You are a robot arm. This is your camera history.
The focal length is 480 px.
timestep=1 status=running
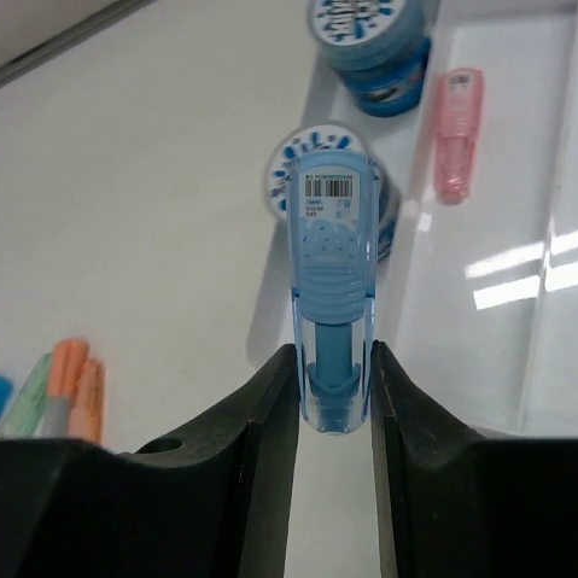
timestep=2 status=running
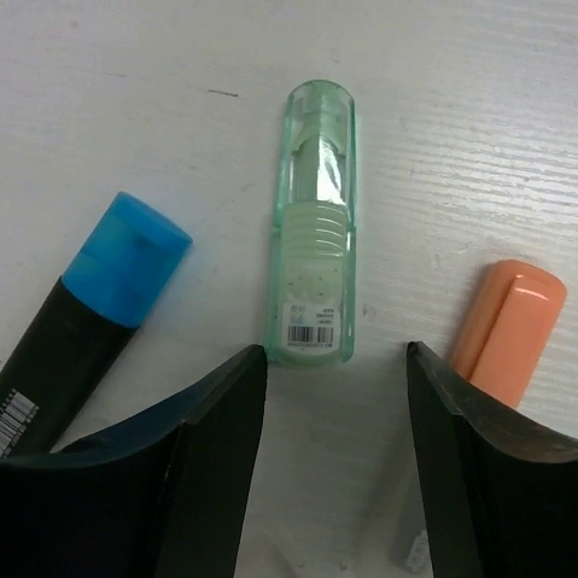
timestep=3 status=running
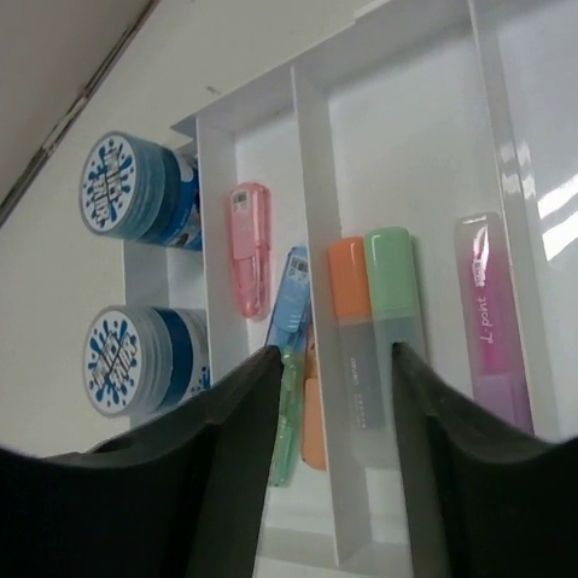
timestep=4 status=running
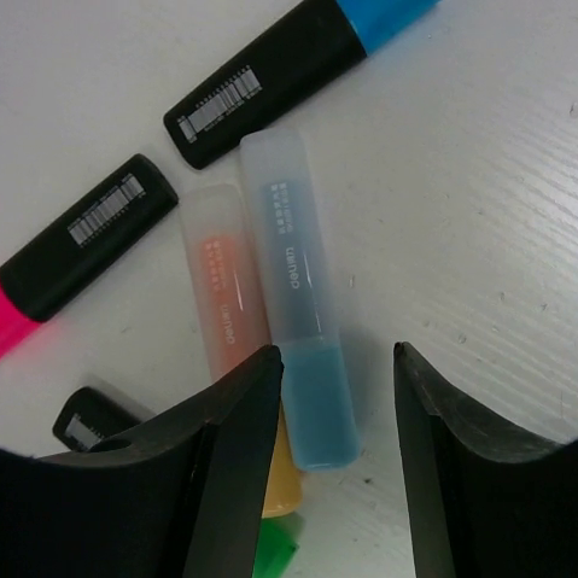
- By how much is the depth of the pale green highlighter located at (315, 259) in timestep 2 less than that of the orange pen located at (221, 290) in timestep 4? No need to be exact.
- 1 inch.
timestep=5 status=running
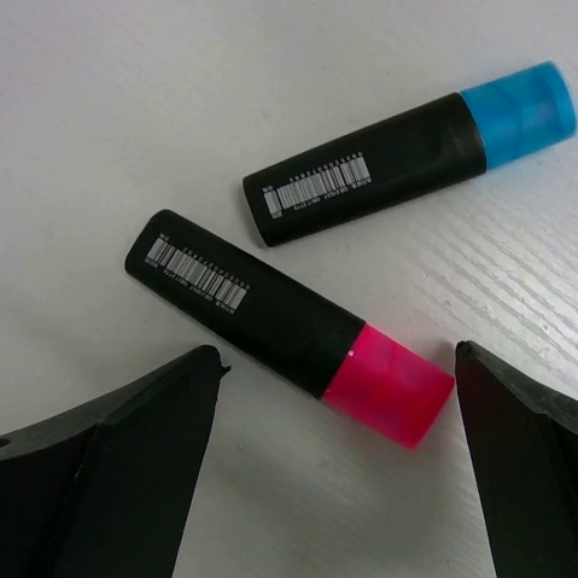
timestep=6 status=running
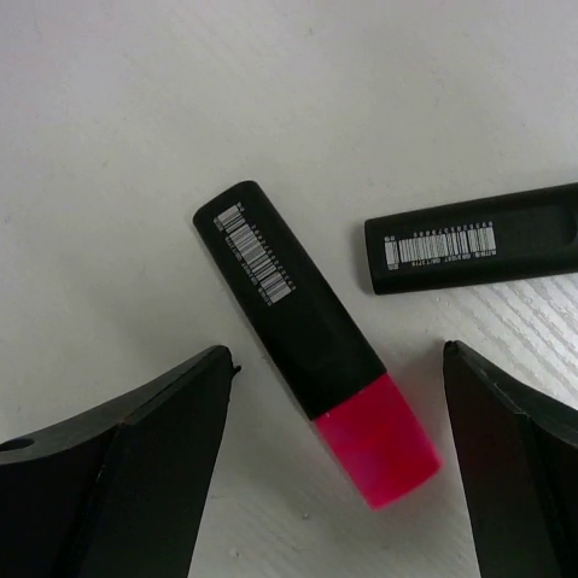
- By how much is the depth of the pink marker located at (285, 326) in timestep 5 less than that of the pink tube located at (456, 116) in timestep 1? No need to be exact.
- 6 inches.
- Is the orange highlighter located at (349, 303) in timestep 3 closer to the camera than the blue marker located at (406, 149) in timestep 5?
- No.
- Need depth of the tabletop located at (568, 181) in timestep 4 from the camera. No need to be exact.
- About 6 inches.
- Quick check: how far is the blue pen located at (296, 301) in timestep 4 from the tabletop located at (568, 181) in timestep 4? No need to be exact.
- About 4 inches.
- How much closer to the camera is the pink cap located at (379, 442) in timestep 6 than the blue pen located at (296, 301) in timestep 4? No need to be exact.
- 1 inch.
